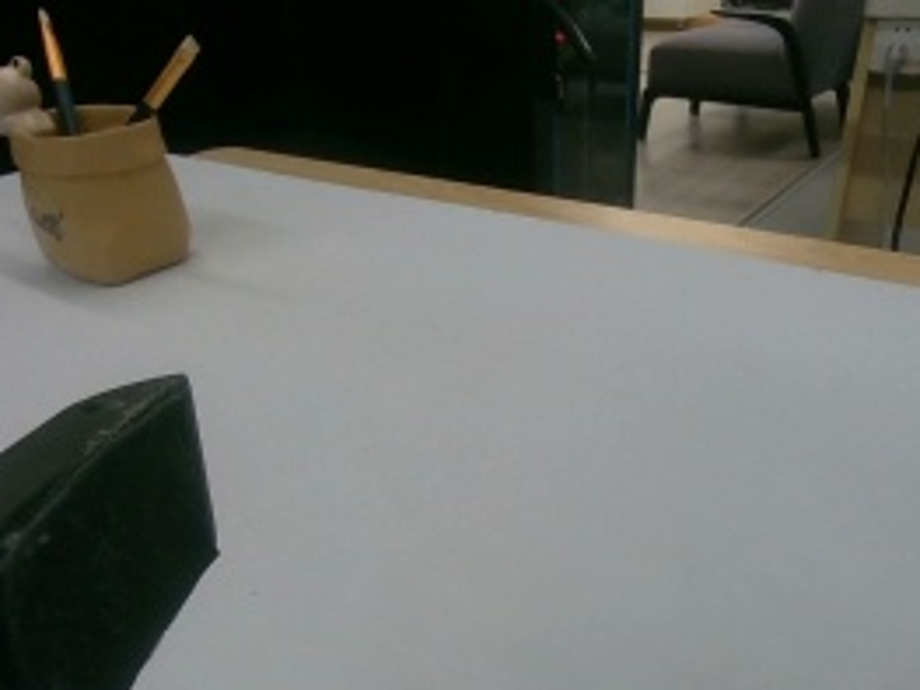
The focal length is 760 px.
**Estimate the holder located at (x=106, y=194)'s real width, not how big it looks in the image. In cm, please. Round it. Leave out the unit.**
8

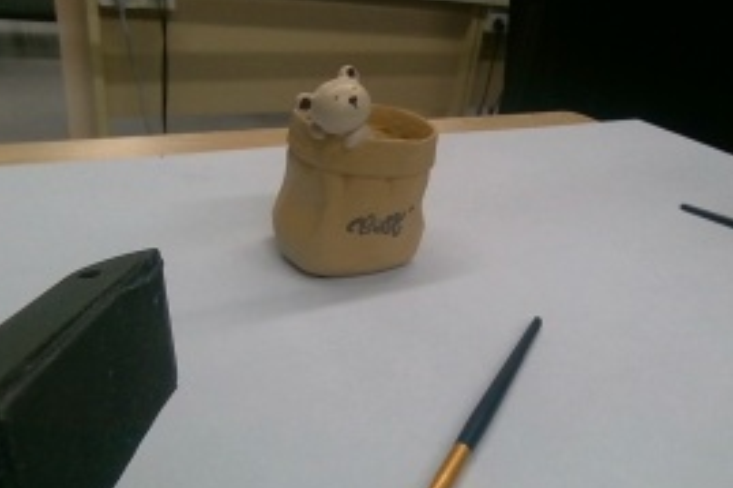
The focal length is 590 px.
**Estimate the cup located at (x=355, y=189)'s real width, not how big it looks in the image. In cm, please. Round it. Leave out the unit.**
7

